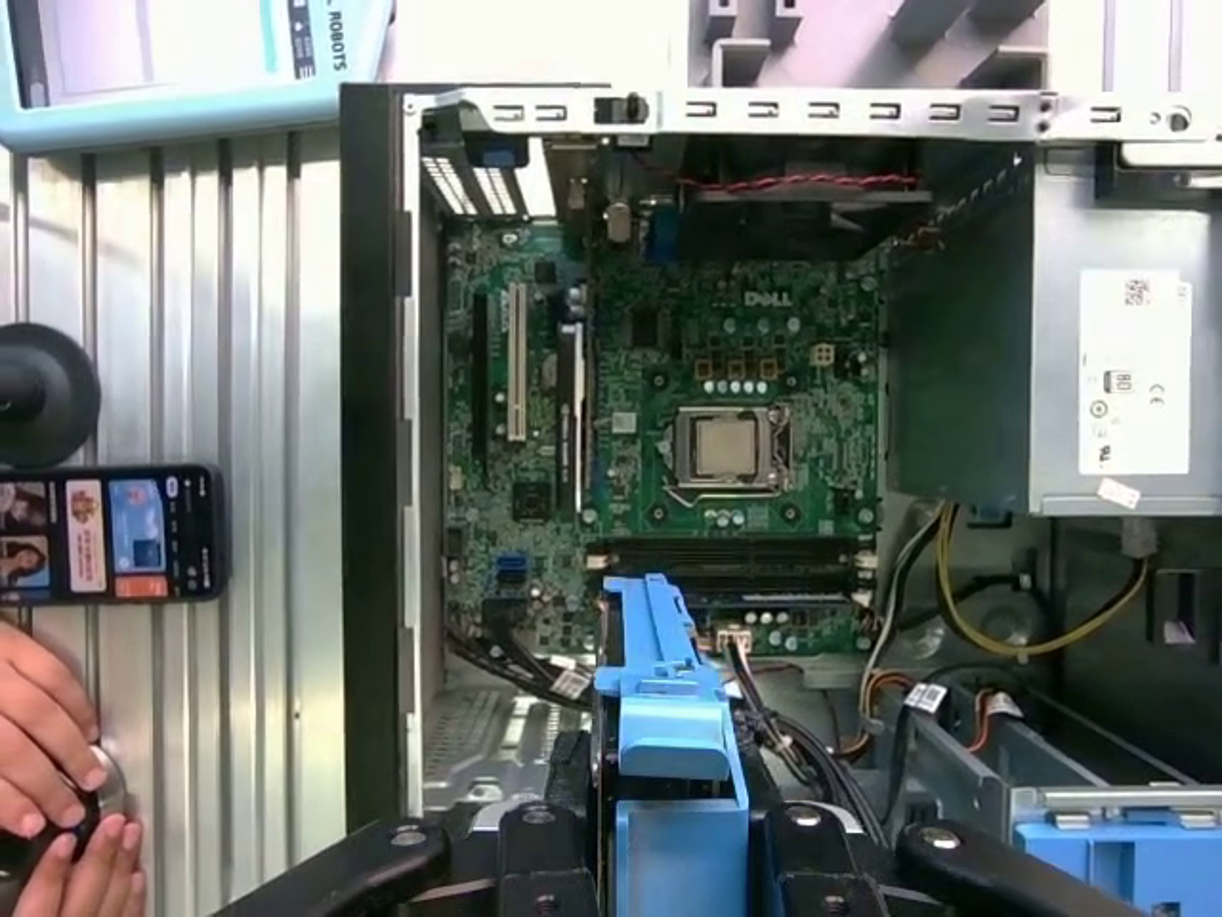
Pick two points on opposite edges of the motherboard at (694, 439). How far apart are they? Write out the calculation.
Real size ~ 24.2 cm
Edges: (447, 437), (877, 441)
Apparent size = sqrt((877 - 447)**2 + (441 - 437)**2) = 430 px
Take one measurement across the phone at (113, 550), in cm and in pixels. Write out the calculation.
Real size ~ 7.8 cm
Edges: (112, 467), (114, 603)
Apparent size = sqrt((114 - 112)**2 + (603 - 467)**2) = 136 px
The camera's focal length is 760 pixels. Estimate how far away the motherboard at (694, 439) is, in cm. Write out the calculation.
Distance from the camera = focal length * real size / apparent size = 760 * 24.2 / 430 = 42.8 cm
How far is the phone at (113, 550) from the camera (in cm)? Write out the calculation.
Distance from the camera = focal length * real size / apparent size = 760 * 7.8 / 136 = 43.6 cm
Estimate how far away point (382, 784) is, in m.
0.27
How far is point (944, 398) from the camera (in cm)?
36.3
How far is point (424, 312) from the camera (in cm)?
39.3
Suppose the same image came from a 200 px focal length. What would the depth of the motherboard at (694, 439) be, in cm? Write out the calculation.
Distance from the camera = focal length * real size / apparent size = 200 * 24.2 / 430 = 11.3 cm
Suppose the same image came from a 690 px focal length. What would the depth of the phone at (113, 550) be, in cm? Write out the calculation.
Distance from the camera = focal length * real size / apparent size = 690 * 7.8 / 136 = 39.6 cm
